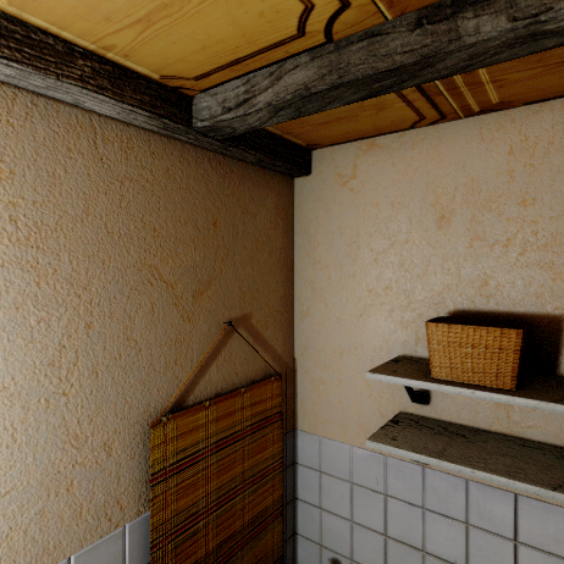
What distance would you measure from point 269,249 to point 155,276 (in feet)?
2.14

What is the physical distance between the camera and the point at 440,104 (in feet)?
4.63

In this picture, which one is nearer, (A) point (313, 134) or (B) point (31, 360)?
(B) point (31, 360)

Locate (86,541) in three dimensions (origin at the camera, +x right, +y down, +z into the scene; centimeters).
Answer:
(-60, 79, 123)

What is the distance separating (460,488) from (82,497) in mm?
1404

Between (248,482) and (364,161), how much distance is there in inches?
61.4

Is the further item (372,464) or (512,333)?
(372,464)

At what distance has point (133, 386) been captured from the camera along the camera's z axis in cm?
135

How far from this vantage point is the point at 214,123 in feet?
4.35

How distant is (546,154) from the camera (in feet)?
4.55

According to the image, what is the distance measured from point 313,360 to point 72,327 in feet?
3.88

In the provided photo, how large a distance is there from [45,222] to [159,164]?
447mm

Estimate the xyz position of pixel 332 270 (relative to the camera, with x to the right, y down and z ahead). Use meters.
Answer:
(0.25, -0.06, 1.94)

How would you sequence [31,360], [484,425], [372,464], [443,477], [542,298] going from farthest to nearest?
[372,464]
[443,477]
[484,425]
[542,298]
[31,360]

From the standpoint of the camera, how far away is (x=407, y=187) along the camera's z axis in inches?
66.9

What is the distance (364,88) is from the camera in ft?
3.45

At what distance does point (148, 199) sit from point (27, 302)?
0.50m

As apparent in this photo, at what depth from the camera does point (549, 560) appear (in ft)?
4.70

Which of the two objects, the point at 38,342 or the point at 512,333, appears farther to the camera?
the point at 512,333

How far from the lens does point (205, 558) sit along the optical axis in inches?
62.5

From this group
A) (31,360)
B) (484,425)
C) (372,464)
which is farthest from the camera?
(372,464)

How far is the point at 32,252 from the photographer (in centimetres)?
109

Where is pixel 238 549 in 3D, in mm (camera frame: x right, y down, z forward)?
(-185, 1156, 1740)
